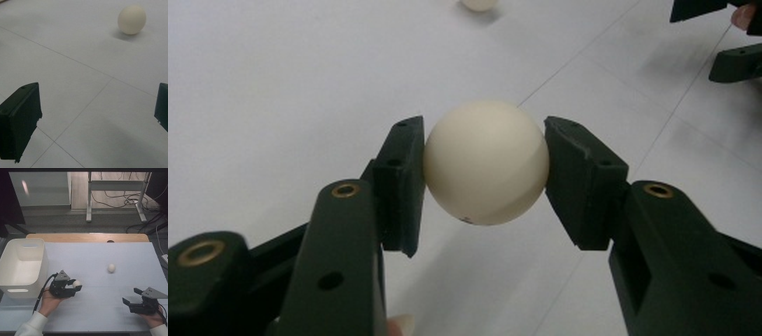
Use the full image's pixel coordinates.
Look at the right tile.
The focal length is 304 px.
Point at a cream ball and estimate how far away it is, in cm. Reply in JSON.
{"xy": [486, 160], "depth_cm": 9.6}
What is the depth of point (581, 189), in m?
0.086
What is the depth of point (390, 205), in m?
0.083
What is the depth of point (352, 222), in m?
0.066
